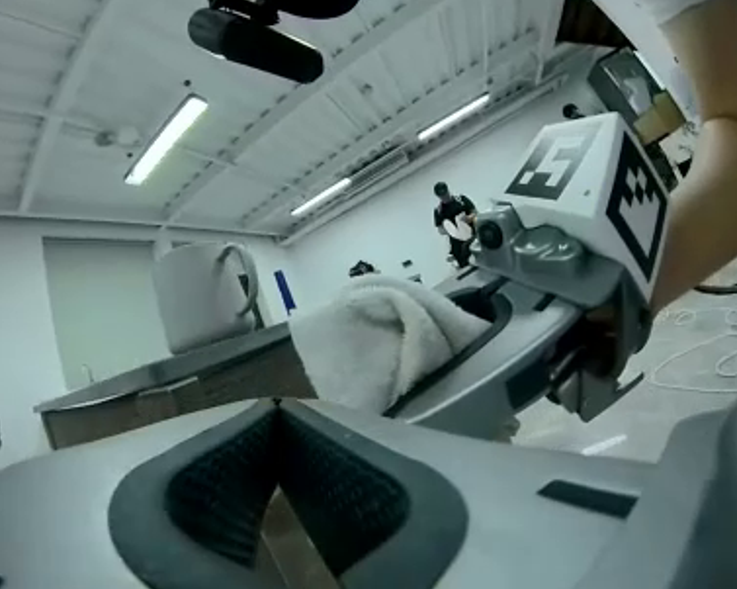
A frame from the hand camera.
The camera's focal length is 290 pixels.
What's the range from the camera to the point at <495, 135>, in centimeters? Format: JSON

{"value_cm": 465.6}

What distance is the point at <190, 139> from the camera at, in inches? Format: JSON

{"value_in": 98.6}

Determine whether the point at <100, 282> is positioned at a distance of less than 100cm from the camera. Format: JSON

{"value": false}

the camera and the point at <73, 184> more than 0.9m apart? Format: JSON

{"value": true}

